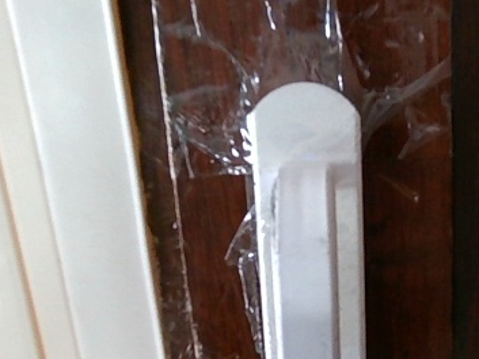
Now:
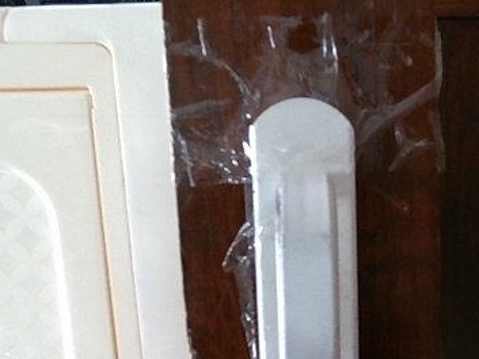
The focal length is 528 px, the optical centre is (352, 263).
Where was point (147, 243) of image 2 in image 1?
[83, 257]
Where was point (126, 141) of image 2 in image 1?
[38, 103]
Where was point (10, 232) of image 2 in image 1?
out of view
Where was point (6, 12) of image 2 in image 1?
out of view
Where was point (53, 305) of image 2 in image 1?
out of view
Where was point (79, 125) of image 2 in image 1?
out of view
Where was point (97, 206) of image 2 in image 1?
[4, 204]
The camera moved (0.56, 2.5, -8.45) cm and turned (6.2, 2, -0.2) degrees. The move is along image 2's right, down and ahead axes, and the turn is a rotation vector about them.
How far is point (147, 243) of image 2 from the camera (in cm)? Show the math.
Same point in image 1: (83, 257)
Lens distortion: small
Without the rotation = (83, 257) rotated by (-6.2, -2, 0.2) degrees = (58, 314)
Shift in x = 58 − 147 = -89 px
Pixels from centre = 58 − 352 = -294 px
Depth = (focal length × move right − pixels from centre × move ahead) ÷ shift = (528 × 0.56 − (-294) × (-8.45)) ÷ (-89) = (295.68 − 2484.3) ÷ (-89) = -2188.62 ÷ (-89) = 24.6 cm
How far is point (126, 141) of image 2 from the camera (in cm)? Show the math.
Same point in image 1: (38, 103)
Lens distortion: small
Without the rotation = (38, 103) rotated by (-6.2, -2, 0.2) degrees = (22, 160)
Shift in x = 22 − 126 = -104 px
Pixels from centre = 22 − 352 = -330 px
Depth = (focal length × move right − pixels from centre × move ahead) ÷ shift = (528 × 0.56 − (-330) × (-8.45)) ÷ (-104) = (295.68 − 2788.5) ÷ (-104) = -2492.82 ÷ (-104) = 24.0 cm
